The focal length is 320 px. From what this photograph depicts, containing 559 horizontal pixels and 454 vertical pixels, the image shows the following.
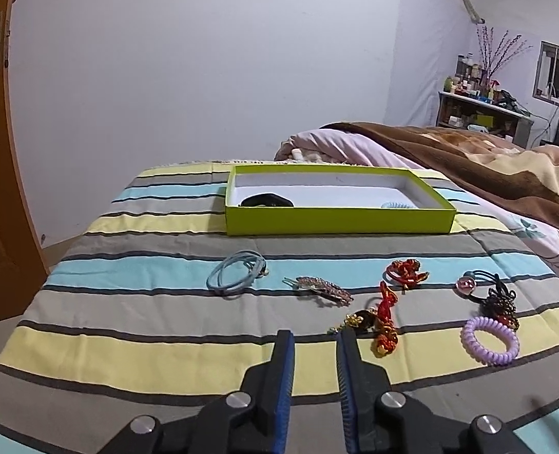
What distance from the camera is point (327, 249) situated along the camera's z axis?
12.74 inches

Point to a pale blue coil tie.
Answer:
(394, 203)

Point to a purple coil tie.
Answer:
(490, 341)

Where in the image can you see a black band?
(266,200)

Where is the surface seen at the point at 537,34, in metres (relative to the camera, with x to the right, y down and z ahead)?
(2.042, -1.706, 1.579)

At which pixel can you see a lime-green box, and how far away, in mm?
(339, 218), 341 mm

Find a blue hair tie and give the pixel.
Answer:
(235, 272)

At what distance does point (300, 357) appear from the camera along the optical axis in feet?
0.658

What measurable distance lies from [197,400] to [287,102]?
154.2 cm

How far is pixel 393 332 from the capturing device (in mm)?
214

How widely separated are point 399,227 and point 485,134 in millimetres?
1522

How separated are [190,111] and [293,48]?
0.594 metres

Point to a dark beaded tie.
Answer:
(498,301)

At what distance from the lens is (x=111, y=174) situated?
46.91 inches

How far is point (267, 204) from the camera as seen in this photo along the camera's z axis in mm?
394

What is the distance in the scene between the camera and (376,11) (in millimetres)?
1519

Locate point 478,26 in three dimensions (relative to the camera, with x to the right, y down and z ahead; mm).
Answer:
(1691, -1885, 1995)

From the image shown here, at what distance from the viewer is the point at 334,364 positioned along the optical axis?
0.195 m

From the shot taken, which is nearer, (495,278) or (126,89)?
(495,278)

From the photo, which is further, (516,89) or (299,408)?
(516,89)

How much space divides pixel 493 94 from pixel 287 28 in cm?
186.6

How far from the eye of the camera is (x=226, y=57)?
1.248m

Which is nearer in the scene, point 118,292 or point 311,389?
point 311,389
